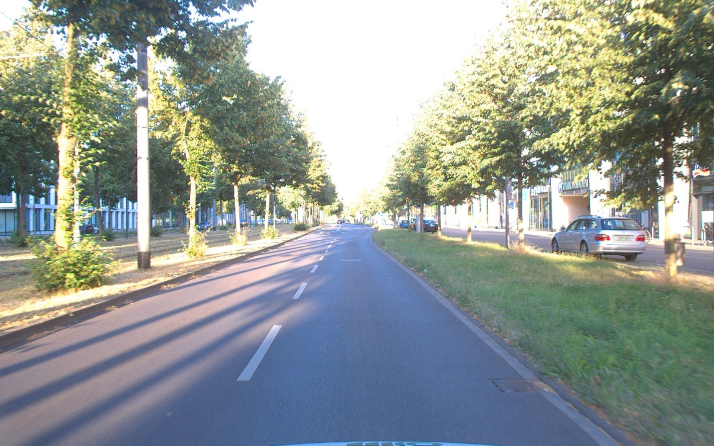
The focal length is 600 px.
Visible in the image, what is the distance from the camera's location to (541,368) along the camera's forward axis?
6.47 meters

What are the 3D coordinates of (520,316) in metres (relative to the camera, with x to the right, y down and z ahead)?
(2.34, 1.39, 8.95)

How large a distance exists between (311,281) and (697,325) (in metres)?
9.75

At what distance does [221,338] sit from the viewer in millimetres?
8099

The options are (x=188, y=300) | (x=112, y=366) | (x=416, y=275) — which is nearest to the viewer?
(x=112, y=366)

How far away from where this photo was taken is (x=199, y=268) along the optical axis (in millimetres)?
17635

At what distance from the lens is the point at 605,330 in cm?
757

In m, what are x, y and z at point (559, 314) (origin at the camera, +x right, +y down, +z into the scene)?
(2.94, 1.35, 8.98)

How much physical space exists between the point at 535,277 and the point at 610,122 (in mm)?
4171

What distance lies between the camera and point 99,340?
26.2 ft

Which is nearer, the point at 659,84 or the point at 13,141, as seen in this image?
the point at 659,84

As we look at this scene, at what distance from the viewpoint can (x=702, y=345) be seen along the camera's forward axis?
672 cm

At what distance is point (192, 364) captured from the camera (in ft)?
21.8

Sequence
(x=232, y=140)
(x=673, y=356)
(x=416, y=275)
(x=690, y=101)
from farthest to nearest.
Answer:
(x=232, y=140) > (x=416, y=275) > (x=690, y=101) > (x=673, y=356)

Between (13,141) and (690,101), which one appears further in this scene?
(13,141)

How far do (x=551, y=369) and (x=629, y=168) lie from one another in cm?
880

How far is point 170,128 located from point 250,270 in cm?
682

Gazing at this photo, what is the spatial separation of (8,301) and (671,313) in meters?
11.1

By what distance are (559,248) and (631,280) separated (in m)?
10.2

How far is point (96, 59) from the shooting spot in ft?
39.6

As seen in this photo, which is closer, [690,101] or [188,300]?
[690,101]

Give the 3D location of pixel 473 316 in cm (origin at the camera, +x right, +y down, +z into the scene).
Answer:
(184, 154, 994)

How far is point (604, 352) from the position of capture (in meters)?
6.17
